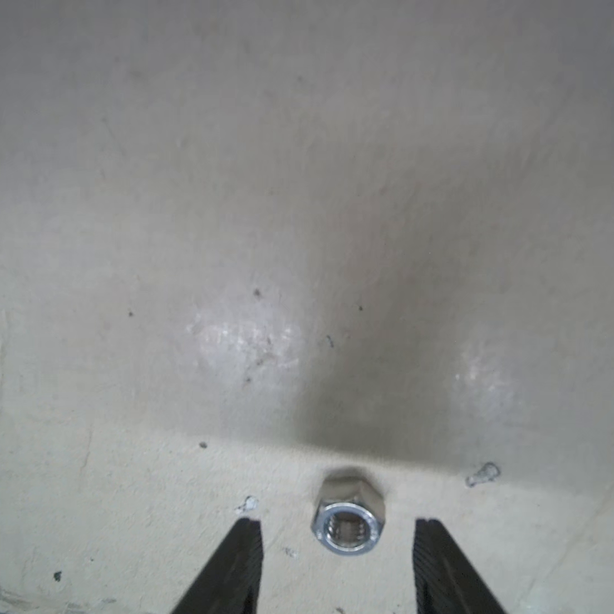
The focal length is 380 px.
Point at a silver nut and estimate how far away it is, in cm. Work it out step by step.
Position in the image: (349, 516)
Edge pixels: (316, 508), (384, 523)
Size in the image = √((384 − 316)² + (523 − 508)²) = 70 px
Physical size ≈ 2.2 cm
Distance from the camera = focal length × physical size / size in the image = 380 × 2.2 / 70 = 11.9 cm
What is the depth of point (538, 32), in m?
0.080
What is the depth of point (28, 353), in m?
0.122
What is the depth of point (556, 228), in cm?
9.3
